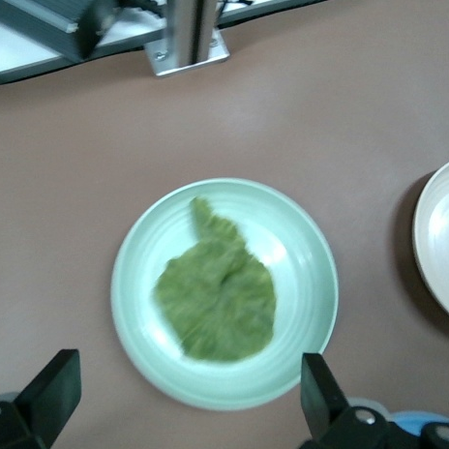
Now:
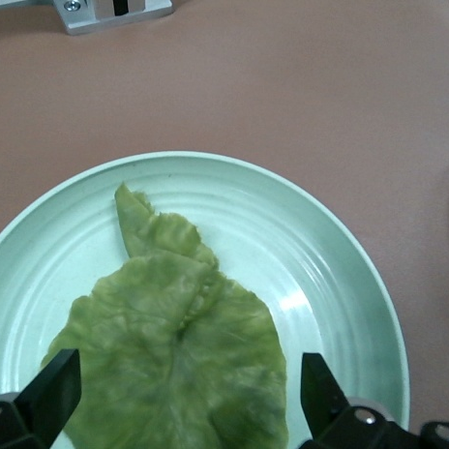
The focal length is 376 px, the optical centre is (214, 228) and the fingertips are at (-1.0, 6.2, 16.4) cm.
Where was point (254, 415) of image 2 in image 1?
[257, 323]
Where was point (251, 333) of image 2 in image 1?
[259, 284]
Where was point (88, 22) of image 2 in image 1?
[171, 71]
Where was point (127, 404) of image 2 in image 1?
[197, 312]
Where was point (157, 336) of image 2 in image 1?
[212, 282]
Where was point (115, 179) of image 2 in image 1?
[191, 192]
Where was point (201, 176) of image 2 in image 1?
[240, 193]
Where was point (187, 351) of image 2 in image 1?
[227, 290]
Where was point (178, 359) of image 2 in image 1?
[222, 293]
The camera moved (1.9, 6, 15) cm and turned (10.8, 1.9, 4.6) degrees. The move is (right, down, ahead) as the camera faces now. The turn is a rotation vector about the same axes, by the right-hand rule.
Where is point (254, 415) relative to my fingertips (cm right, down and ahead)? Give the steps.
Match in image 1: (257, 323)
Lens distortion: small, but there's too little parallax to triangulate reliably
Estimated depth ≈ 16.3 cm
Right of the camera = (x − centre x) × depth ÷ focal length = (254 − 214) × 16.3 ÷ 376 = 1.7 cm
Down from the camera = (y − centre y) × depth ÷ focal length = (415 − 228) × 16.3 ÷ 376 = 8.1 cm
Offset = (right, down, depth) − fingertips = (1.7, 8.1, 16.3) − (-1.0, 6.2, 16.4) = (2.7, 1.9, -0.1) cm
Between the fingers? no
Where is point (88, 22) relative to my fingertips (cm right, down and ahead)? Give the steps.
Match in image 1: (171, 71)
Lens distortion: small
With the camera's turn undone = (171, 71) rotated by (-10.8, -1.9, -4.6) degrees = (152, 153)
Disparity in y = 153 − 22 = 131 px
Pixels from centre = 153 − 228 = -75 px
Depth = (focal length × move down − pixels from centre × move ahead) ÷ disparity = (376 × 6 − (-75) × 15) ÷ 131 = (2256 − (-1125)) ÷ 131 = 3381 ÷ 131 = 25.8 cm
Right of the camera ≈ -8.8 cm
Down from the camera ≈ -14.3 cm
Offset = (right, down, depth) − fingertips = (-8.8, -14.3, 25.8) − (-1.0, 6.2, 16.4) = (-7.8, -20.5, 9.4) cm
Between the fingers? no
